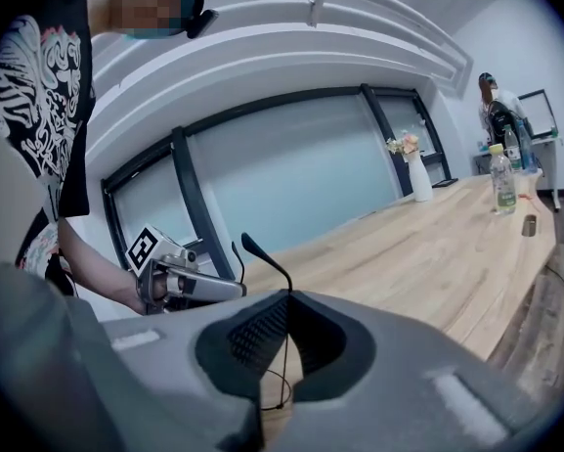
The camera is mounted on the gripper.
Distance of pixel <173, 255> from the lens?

19.3 centimetres.

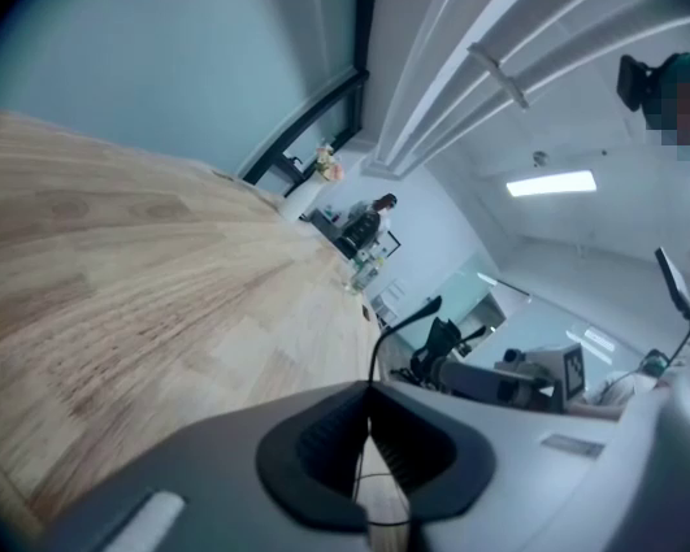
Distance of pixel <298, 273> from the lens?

48.3 centimetres.

